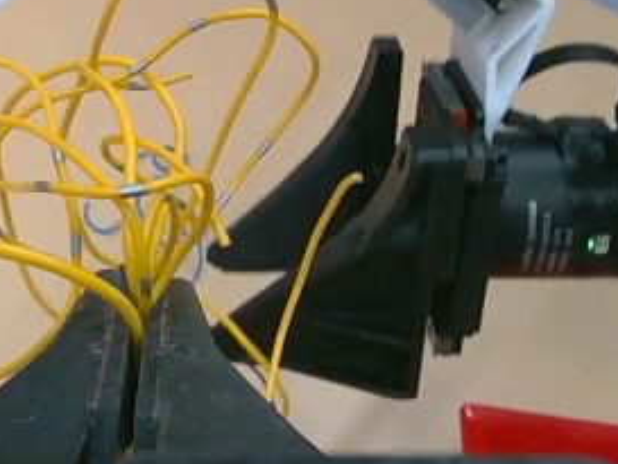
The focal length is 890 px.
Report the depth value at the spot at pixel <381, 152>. 36.5 centimeters
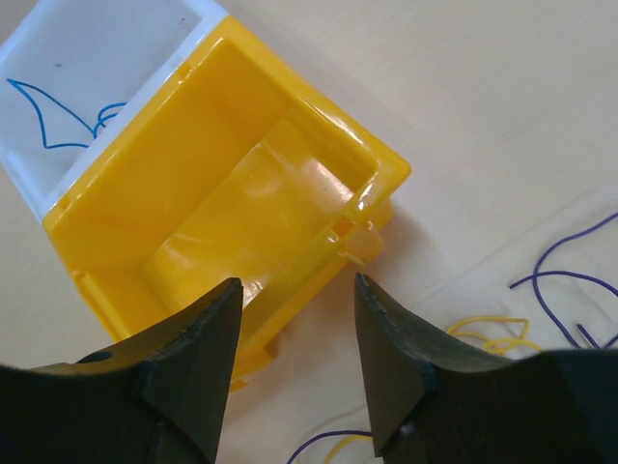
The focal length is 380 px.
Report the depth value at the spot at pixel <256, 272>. 23.4 centimeters
